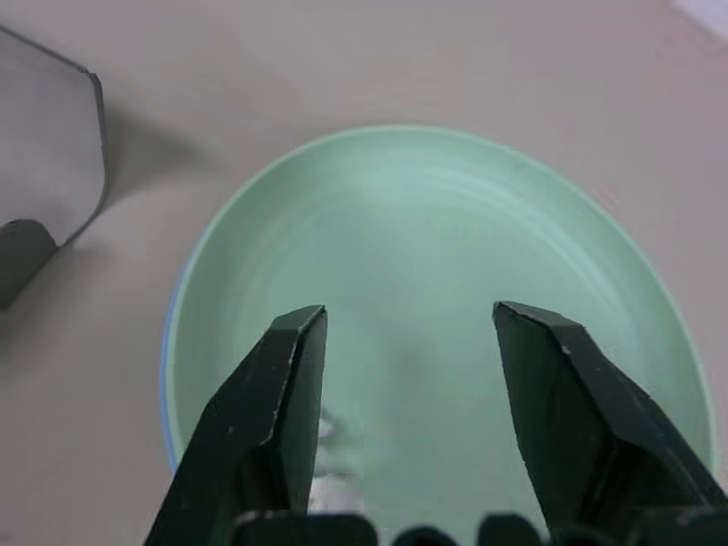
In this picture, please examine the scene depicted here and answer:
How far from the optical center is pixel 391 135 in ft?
0.633

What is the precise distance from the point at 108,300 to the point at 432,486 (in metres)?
0.129

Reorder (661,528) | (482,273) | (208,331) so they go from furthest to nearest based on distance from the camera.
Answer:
1. (482,273)
2. (208,331)
3. (661,528)

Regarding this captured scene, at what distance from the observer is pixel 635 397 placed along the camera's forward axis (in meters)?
0.066

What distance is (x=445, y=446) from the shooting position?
0.528ft

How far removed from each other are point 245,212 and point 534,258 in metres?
0.134

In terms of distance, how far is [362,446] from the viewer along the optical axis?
5.98 inches

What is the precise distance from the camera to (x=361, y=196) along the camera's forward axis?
0.643ft

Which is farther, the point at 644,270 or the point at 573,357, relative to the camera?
the point at 644,270

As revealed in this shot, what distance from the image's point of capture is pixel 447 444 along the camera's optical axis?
0.162 metres

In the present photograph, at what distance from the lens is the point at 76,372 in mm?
142

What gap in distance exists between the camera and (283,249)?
174 mm

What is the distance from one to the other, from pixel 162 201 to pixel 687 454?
17.7 centimetres

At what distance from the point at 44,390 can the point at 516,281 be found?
0.187 metres

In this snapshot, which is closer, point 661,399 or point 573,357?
point 573,357

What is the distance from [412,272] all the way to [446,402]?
5.5cm

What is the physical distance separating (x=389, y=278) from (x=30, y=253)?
12.8cm

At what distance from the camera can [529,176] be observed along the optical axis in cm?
20.8

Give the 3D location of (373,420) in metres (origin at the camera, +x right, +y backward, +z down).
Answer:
(0.005, -0.158, 0.052)

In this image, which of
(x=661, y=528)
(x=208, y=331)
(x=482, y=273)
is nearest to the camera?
(x=661, y=528)

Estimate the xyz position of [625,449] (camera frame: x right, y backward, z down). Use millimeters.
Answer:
(37, -61, 24)

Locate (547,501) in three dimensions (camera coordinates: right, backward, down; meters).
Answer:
(0.032, -0.076, 0.039)

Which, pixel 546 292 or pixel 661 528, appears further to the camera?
pixel 546 292
